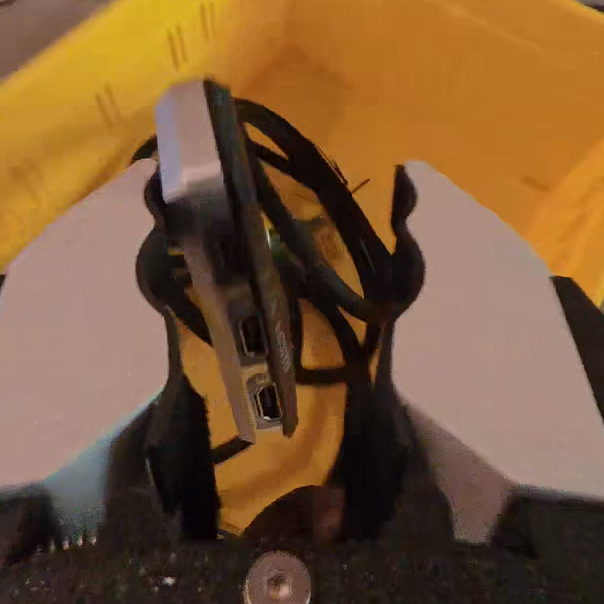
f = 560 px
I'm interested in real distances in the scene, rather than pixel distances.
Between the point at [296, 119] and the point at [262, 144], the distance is 3.9cm.
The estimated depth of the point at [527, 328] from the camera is 8.5cm.
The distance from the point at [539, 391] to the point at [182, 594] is 4.9cm.
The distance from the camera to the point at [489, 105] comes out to 28.4cm.
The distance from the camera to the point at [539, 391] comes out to 7.7cm.
